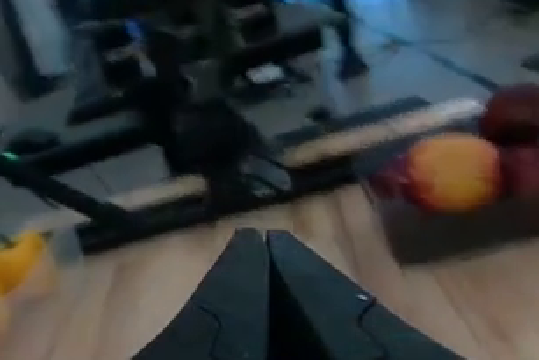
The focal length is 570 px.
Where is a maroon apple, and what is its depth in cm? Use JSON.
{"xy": [520, 109], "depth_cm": 55.0}
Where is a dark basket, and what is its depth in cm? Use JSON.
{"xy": [427, 234], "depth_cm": 54.3}
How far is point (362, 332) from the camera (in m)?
0.067
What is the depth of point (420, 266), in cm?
55.8
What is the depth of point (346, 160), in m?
0.793
